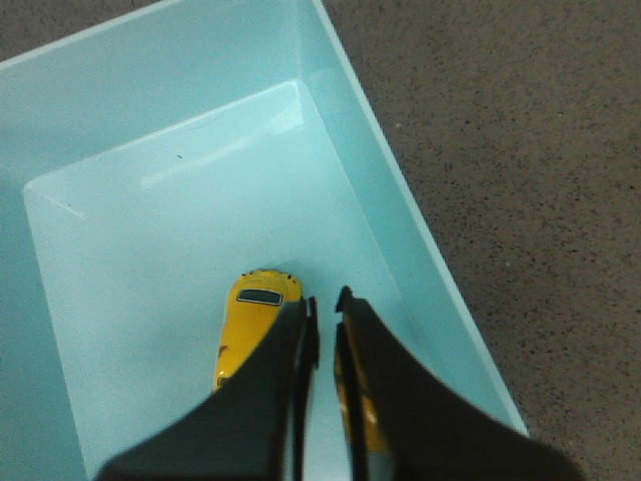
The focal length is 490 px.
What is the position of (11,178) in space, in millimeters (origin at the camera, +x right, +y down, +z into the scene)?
(-212, -27, 339)

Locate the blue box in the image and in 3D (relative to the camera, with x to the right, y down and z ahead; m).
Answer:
[401,230], at (0.043, 0.007, 0.264)

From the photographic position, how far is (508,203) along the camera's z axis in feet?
1.090

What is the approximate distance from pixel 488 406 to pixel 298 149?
8.06 inches

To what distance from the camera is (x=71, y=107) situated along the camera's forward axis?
0.306m

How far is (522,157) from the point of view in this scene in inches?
13.43

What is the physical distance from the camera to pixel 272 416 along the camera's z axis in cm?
6.8

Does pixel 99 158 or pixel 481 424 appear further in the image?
pixel 99 158

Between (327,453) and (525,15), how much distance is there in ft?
1.109

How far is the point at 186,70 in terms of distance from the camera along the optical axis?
314mm

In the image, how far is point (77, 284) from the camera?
333mm

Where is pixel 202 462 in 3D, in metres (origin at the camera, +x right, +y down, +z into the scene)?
(-0.013, 0.028, 0.056)

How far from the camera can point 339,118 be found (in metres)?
0.308

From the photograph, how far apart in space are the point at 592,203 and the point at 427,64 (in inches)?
5.94

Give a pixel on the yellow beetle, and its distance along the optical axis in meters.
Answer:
(251, 320), 0.280 meters

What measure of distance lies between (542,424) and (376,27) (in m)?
0.296

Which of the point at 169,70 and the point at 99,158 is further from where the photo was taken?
the point at 99,158

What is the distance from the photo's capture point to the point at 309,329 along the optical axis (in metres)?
0.111

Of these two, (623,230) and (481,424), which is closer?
(481,424)
